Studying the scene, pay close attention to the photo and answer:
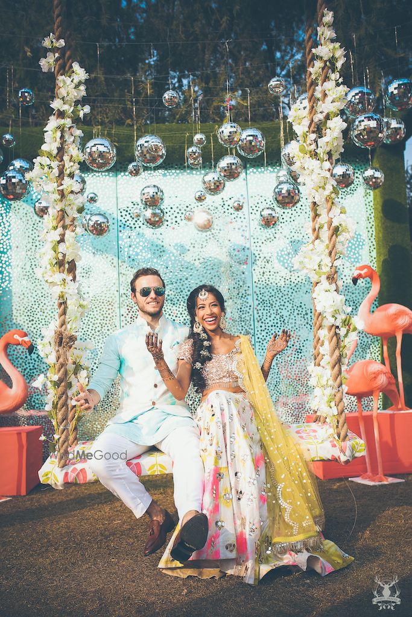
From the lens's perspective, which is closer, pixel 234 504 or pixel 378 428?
pixel 234 504

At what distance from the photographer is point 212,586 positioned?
2.83m

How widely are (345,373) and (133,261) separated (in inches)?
168

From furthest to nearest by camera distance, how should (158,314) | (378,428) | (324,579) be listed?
(378,428)
(158,314)
(324,579)

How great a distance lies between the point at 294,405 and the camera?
7.07 metres

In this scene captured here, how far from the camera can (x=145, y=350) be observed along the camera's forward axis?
376 cm

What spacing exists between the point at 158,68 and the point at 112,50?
737 mm

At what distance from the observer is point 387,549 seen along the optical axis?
3270 millimetres

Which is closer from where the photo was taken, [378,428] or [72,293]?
[72,293]

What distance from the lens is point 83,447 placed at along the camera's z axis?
3299mm

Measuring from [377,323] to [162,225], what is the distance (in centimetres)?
314

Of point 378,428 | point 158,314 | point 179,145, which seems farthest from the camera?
point 179,145

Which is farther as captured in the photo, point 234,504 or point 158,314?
point 158,314

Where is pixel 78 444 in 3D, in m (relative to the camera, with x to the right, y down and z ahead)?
(-0.79, 0.84, 3.39)

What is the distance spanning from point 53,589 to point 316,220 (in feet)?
8.63

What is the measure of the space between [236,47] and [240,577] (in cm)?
735

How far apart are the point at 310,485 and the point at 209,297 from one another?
134cm

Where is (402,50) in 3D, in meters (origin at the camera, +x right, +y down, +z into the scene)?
(2.41, -3.17, 6.73)

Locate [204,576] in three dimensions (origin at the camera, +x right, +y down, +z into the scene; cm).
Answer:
(-1, 144, 294)

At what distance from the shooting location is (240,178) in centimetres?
731

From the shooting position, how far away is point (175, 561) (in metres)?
3.04

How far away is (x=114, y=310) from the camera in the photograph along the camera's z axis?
708cm

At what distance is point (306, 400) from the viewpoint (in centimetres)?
711
